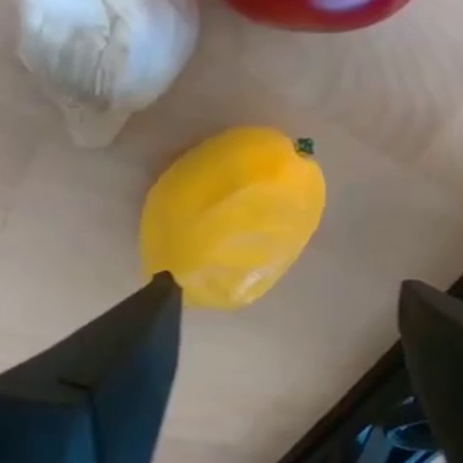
To bring the tool in line with the yellow lemon, nudge it left.
Relative to the gripper's fingertips, the garlic bulb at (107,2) is positioned 0.043 metres left, 0.064 metres up and 0.018 metres forward.
The axial distance from the jaws to the yellow lemon is 0.031 metres.
